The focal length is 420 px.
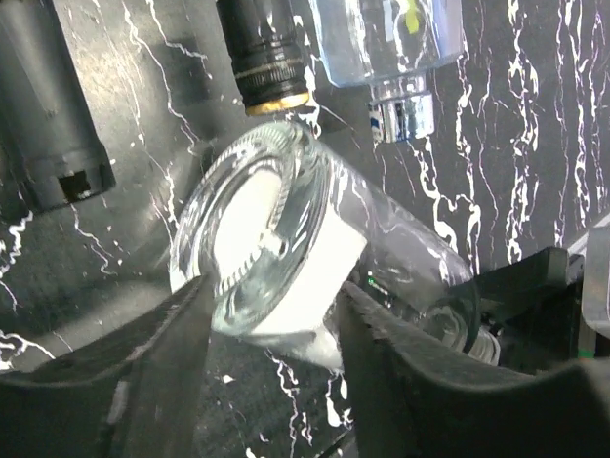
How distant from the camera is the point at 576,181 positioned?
0.487 metres

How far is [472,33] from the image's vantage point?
1.092ft

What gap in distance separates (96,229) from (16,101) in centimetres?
7.4

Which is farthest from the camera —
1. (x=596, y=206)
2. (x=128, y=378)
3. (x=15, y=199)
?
(x=596, y=206)

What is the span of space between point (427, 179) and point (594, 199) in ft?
1.091

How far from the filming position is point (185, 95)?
0.199m

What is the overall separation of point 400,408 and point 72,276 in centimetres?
16.0

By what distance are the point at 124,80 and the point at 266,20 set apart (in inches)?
2.80

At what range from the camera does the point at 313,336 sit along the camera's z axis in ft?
0.519

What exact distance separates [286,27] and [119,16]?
0.250ft

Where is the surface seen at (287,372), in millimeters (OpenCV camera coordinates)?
(-11, 89, 260)

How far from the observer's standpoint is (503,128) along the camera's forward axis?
37.8 centimetres

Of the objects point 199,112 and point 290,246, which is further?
point 199,112

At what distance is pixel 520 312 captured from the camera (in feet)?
0.749

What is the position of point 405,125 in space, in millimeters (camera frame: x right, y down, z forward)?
(53, -55, 230)

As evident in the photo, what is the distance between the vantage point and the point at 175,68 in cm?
19.4

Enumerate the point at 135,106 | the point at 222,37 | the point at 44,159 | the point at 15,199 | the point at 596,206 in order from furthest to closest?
the point at 596,206
the point at 222,37
the point at 135,106
the point at 15,199
the point at 44,159

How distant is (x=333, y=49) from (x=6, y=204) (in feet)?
0.602

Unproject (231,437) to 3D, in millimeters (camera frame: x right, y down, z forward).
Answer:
(-43, 121, 240)

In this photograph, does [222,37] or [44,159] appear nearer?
[44,159]

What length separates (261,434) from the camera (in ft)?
0.831

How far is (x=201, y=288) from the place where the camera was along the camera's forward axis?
0.126 meters

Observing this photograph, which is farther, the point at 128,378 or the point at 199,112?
the point at 199,112
